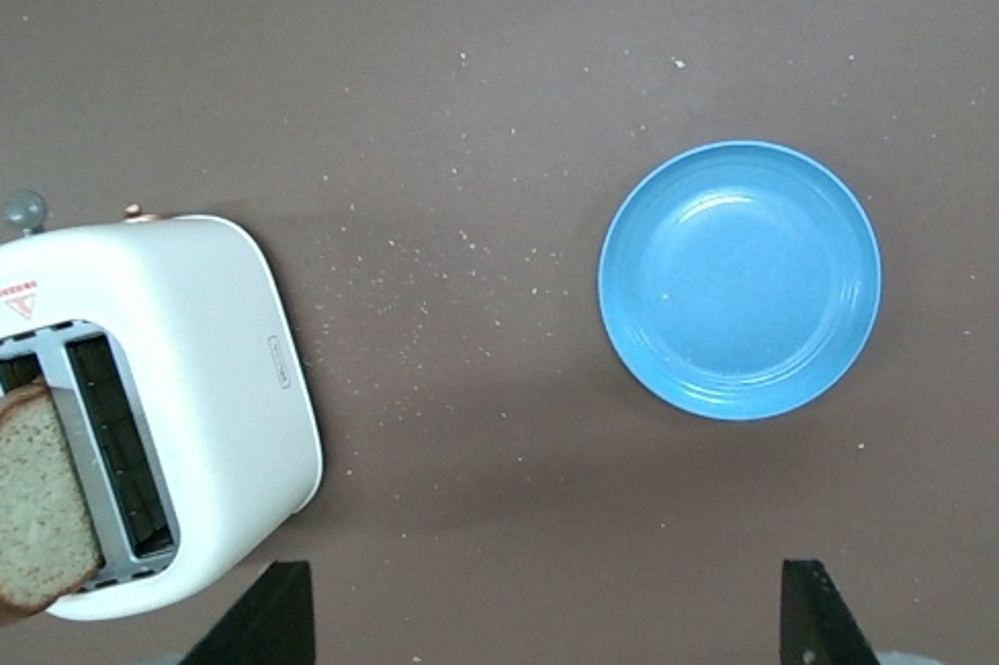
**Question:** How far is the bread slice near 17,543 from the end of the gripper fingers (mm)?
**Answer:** roughly 370 millimeters

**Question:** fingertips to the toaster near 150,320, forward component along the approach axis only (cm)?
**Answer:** roughly 27.0 centimeters

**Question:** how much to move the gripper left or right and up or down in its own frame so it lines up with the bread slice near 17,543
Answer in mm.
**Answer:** left by 282 millimeters, down by 91 millimeters

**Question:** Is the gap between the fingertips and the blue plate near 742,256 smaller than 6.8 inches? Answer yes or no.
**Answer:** no

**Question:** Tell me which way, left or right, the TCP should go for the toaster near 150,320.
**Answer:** left

